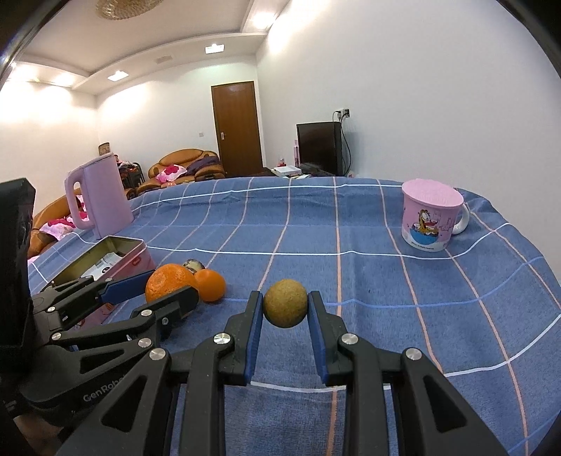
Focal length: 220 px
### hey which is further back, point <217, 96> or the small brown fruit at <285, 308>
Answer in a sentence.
In terms of distance to the camera, between point <217, 96> and the small brown fruit at <285, 308> the larger belongs to point <217, 96>.

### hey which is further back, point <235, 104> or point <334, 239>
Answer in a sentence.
In terms of distance to the camera, between point <235, 104> and point <334, 239> the larger belongs to point <235, 104>.

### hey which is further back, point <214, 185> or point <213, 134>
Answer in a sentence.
In terms of distance to the camera, between point <214, 185> and point <213, 134> the larger belongs to point <213, 134>.

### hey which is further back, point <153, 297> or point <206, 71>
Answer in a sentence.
In terms of distance to the camera, between point <153, 297> and point <206, 71> the larger belongs to point <206, 71>.

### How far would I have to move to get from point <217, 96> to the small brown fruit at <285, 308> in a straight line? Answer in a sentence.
distance from point <217, 96> to the small brown fruit at <285, 308> is roughly 15.2 feet

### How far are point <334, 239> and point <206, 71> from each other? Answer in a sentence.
Point <334, 239> and point <206, 71> are 15.4 feet apart.

